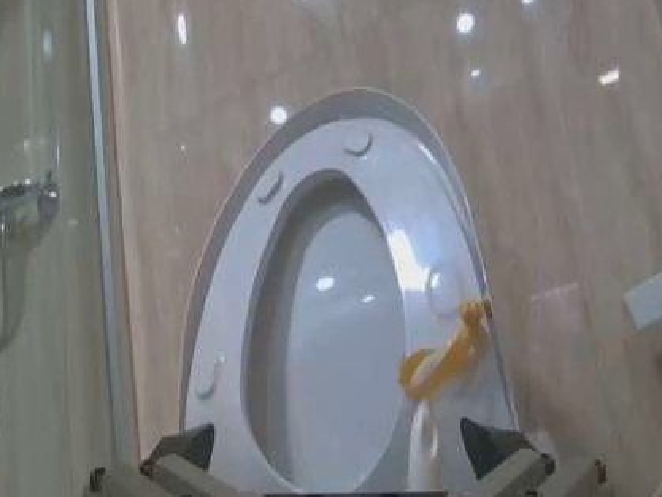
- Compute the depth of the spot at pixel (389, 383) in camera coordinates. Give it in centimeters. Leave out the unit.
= 55
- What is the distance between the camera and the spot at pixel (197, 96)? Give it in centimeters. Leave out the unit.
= 112
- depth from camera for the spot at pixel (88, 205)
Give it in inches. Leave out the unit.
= 44
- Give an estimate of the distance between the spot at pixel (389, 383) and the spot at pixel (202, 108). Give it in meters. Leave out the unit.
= 0.73
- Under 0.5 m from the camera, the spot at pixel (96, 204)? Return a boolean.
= False
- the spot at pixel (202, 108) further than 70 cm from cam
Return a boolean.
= True
